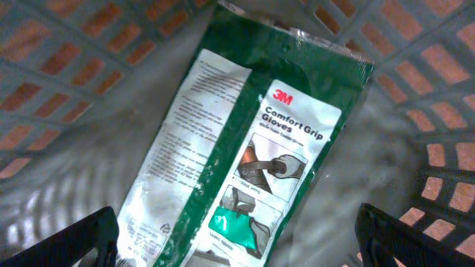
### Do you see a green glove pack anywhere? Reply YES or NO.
YES

